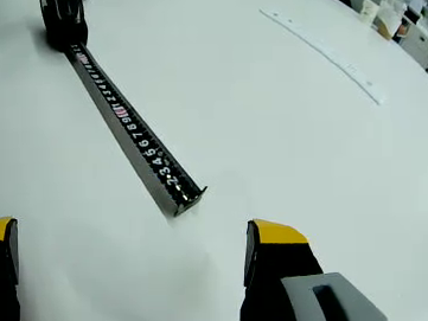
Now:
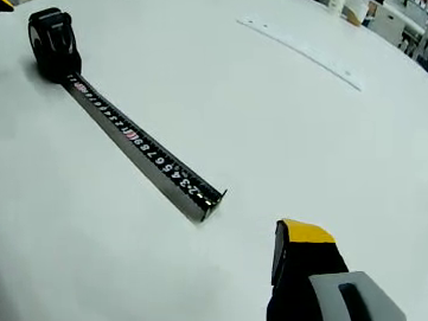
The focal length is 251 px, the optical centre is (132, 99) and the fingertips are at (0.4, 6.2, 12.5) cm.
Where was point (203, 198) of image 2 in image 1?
[180, 191]
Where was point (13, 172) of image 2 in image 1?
[1, 135]
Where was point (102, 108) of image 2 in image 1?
[98, 81]
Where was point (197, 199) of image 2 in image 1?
[173, 191]
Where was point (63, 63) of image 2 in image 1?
[68, 32]
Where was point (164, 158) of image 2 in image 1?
[149, 141]
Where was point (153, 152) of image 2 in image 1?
[139, 133]
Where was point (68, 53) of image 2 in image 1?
[74, 23]
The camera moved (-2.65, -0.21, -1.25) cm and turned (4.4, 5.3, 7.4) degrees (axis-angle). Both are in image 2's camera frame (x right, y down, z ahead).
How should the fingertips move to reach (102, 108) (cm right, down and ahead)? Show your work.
Same point in image 1: (98, 81)
Lens distortion: small
With the camera's turn undone = (98, 81) rotated by (-4.4, -5.3, -7.4) degrees = (73, 106)
Parallax in x = 73 - 102 = -29 px
Pixels from centre = 73 - 132 = -59 px
Depth = (focal length * move right - pixels from centre * move ahead) / parallax = (251 * (-2.65) - (-59) * (-1.25)) / (-29) = (-665.15 - 73.75) / (-29) = -738.9 / (-29) = 25.5 cm
Right of the camera = (x - centre x) * depth / focal length = (102 - 132) * 25.5 / 251 = -3.0 cm
Down from the camera = (y - centre y) * depth / focal length = (108 - 99) * 25.5 / 251 = 0.9 cm
From the fingertips = (right, down, depth) - fingertips = (-3.0, 0.9, 25.5) - (0.4, 6.2, 12.5) = (-3.4, -5.3, 13.0) cm
Between the fingers? no
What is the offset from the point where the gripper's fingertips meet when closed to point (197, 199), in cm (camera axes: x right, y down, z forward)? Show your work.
Same point in image 1: (173, 191)
Lens distortion: noticeable, but triangulation still works here
With the camera's turn undone = (173, 191) rotated by (-4.4, -5.3, -7.4) degrees = (163, 207)
Parallax in x = 163 - 197 = -34 px
Pixels from centre = 163 - 132 = 31 px
Depth = (focal length * move right - pixels from centre * move ahead) / parallax = (251 * (-2.65) - 31 * (-1.25)) / (-34) = (-665.15 - (-38.75)) / (-34) = -626.4 / (-34) = 18.4 cm
Right of the camera ≈ 5.1 cm
Down from the camera ≈ 8.0 cm
From the fingertips = (right, down, depth) - fingertips = (5.1, 8.0, 18.4) - (0.4, 6.2, 12.5) = (4.7, 1.8, 5.9) cm
Between the fingers? no
